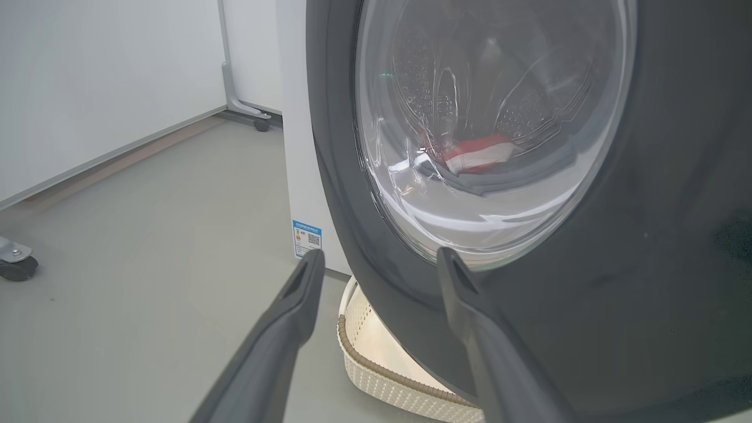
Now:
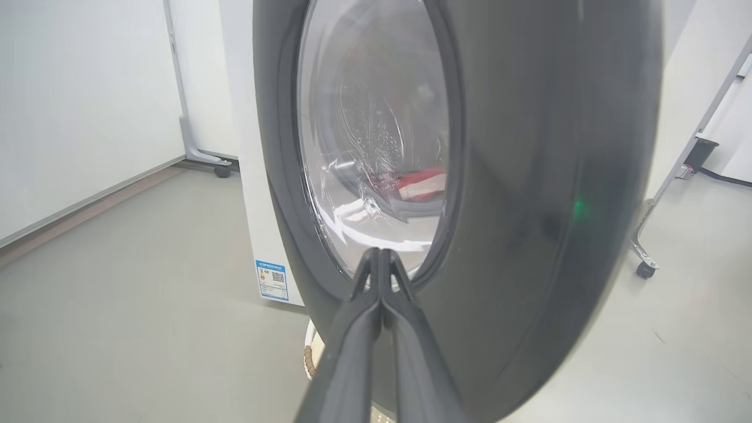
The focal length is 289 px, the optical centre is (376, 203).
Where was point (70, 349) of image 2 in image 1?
[112, 289]
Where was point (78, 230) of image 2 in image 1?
[124, 174]
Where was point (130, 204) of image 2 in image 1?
[173, 152]
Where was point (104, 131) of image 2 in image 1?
[148, 76]
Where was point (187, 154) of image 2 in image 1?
[228, 104]
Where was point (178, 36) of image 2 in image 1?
out of view
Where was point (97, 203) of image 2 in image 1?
[142, 149]
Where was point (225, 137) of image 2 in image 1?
[266, 89]
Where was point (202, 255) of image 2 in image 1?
[240, 209]
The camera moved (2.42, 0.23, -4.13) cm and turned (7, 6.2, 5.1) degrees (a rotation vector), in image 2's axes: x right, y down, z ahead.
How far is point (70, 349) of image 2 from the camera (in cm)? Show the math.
Match in image 1: (112, 289)
Lens distortion: too large to triangulate
Depth ~ 43.3 cm
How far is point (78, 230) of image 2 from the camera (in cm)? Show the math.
Match in image 1: (124, 174)
Lens distortion: too large to triangulate
Depth ~ 67.2 cm
